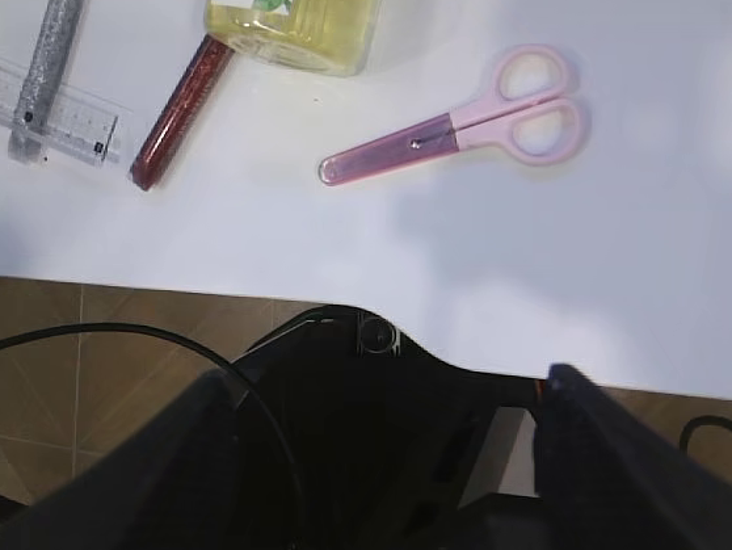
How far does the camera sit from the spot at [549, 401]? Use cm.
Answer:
10.9
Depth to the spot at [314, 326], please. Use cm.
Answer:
107.8
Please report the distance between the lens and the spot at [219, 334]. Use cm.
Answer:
121.5
